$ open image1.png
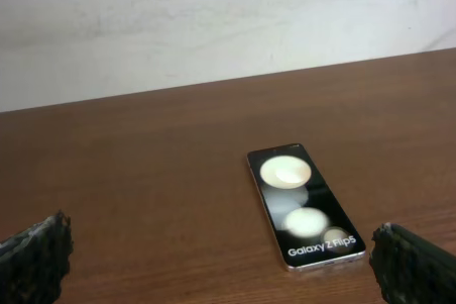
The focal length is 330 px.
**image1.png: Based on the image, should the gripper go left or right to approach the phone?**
right

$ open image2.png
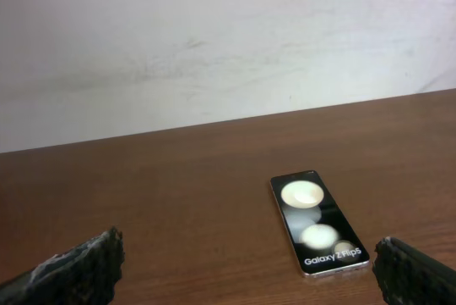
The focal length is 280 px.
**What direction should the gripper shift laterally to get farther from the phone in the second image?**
left

